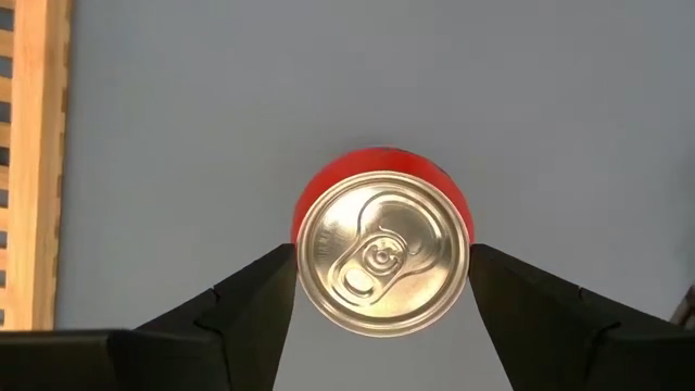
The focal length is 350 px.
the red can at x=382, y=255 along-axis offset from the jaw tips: 0.9 centimeters.
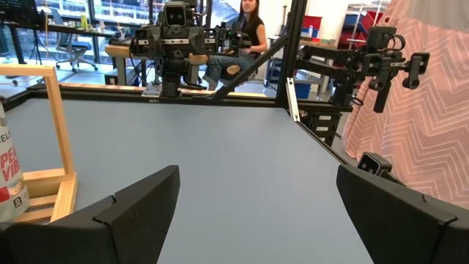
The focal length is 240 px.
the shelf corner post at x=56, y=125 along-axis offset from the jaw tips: 18.8 centimeters.
